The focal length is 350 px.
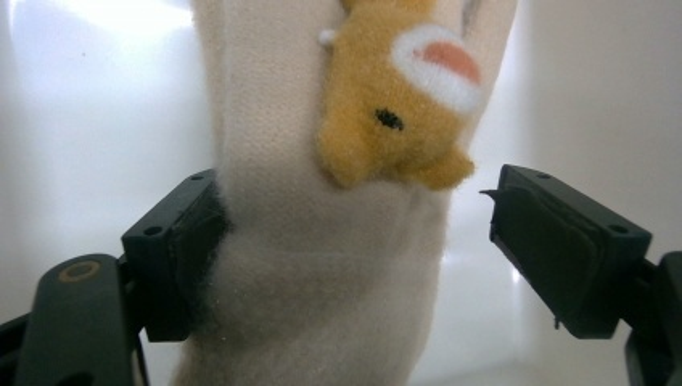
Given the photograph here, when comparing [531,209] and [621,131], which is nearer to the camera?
[531,209]

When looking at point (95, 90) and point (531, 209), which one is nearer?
point (531, 209)

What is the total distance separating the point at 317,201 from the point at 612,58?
16.9cm

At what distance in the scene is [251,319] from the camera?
7.7 centimetres

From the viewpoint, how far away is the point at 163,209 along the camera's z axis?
78 millimetres

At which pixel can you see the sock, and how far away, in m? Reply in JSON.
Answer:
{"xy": [322, 266], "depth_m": 0.079}

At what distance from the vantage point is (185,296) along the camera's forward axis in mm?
73

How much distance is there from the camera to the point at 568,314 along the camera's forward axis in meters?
0.078

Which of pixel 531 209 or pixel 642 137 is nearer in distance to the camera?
pixel 531 209

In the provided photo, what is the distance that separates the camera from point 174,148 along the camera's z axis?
121mm

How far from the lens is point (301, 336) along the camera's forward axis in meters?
0.079

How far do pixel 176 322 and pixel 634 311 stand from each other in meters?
0.095

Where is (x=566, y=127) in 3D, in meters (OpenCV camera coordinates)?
(0.104, -0.030, 0.160)

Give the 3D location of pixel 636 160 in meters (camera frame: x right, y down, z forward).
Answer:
(0.142, -0.016, 0.167)

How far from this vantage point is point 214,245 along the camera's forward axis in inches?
3.24

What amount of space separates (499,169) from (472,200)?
19 mm

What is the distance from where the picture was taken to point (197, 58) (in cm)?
12.0

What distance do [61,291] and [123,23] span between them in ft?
0.307

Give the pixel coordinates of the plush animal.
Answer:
(402, 113)
